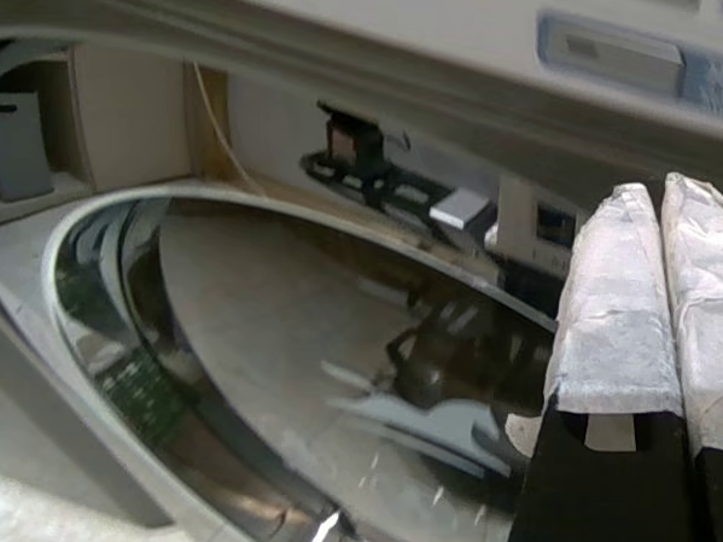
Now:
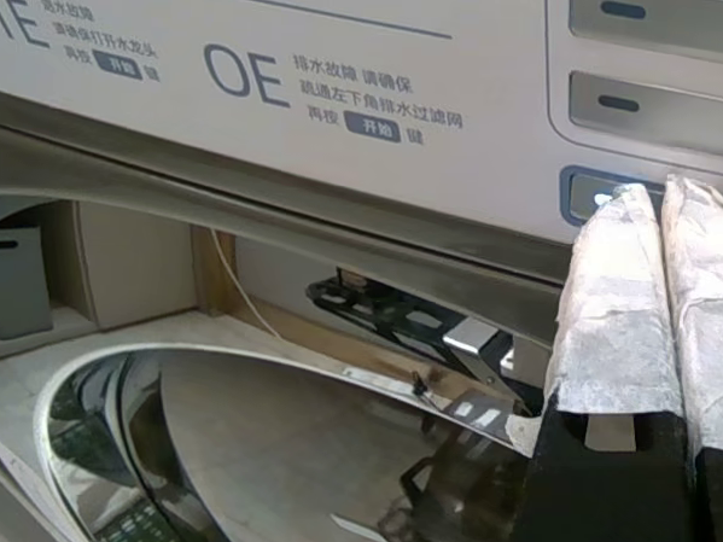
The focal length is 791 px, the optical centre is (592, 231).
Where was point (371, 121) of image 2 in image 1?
out of view
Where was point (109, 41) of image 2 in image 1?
out of view
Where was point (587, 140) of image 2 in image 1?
out of view
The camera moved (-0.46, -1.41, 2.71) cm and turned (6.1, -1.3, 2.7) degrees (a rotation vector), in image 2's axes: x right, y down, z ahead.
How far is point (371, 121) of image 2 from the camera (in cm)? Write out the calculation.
Match in image 1: out of view, so can't triangulate
Depth by eye ≈ 14.1 cm
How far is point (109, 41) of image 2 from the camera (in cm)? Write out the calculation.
Match in image 1: out of view, so can't triangulate
Depth by eye ≈ 14.9 cm
